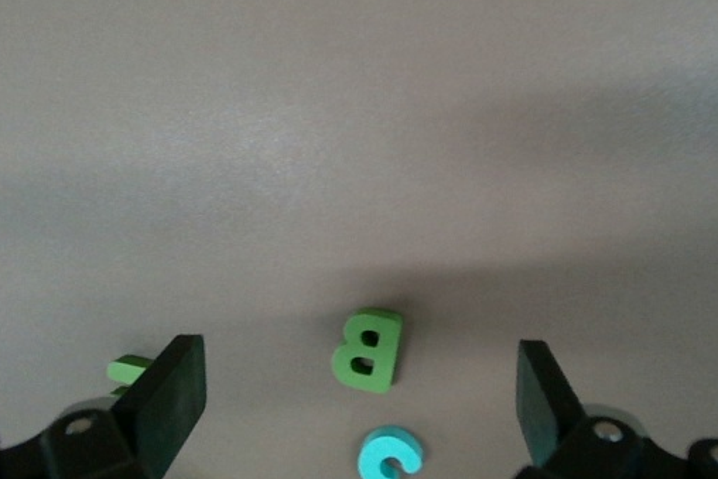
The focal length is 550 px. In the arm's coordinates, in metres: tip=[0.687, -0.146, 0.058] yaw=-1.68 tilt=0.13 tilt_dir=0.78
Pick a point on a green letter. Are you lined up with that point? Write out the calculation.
Green letter: pixel (365, 359)
Where the gripper would land: (382, 319)
Error right in the picture: about -0.009 m
Error up in the picture: about -0.020 m
Picture right, in the arm's axes = (cos(yaw), sin(yaw)) = (cos(-1.68), sin(-1.68)) = (-0.109, -0.994)
Picture up, in the arm's axes = (-sin(yaw), cos(yaw)) = (0.994, -0.109)
Move = error right * picture right + error up * picture up = -0.009 * (-0.109, -0.994) + (-0.020) * (0.994, -0.109) = (-0.019, 0.011) m
Target = tip + move = (0.687, -0.146) + (-0.019, 0.011) = (0.668, -0.135) m
Distance to move = sqrt((-0.019)^2 + 0.011^2) = 0.022 m
Lined up (within 0.02 m)? 0.022 >= 0.02, so no
